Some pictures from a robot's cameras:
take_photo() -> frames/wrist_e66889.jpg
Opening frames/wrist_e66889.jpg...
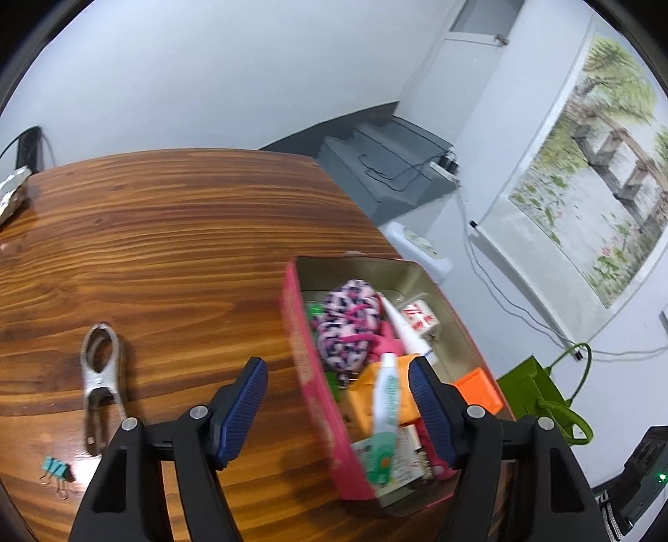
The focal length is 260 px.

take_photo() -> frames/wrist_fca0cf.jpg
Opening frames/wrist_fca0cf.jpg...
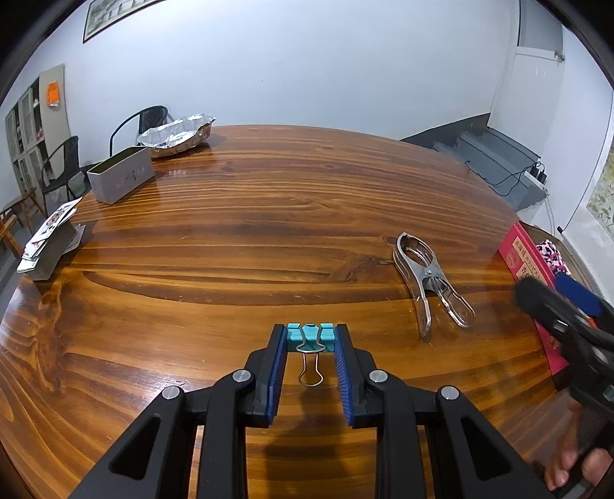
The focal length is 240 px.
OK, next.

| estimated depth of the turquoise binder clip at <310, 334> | 114 mm |
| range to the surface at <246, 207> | 272 mm |
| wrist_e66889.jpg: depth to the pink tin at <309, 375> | 193 mm |
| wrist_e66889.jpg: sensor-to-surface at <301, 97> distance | 1333 mm |
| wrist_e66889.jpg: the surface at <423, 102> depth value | 1368 mm |
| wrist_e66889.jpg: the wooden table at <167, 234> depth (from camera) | 282 mm |
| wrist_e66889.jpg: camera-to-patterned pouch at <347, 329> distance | 199 mm |
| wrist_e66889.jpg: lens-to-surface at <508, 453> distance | 58 mm |
